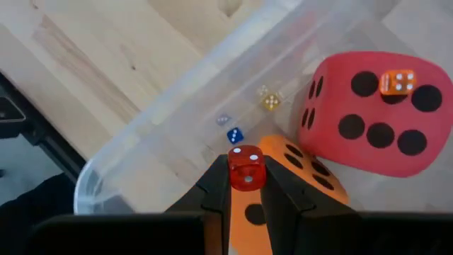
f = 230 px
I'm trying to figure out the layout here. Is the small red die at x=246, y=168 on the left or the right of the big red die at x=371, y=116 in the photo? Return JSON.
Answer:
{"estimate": "left"}
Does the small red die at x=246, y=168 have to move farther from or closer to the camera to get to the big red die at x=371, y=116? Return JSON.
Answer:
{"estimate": "farther"}
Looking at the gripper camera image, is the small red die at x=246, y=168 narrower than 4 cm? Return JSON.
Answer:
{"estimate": true}
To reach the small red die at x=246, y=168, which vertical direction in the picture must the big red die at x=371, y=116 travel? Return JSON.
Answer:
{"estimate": "down"}
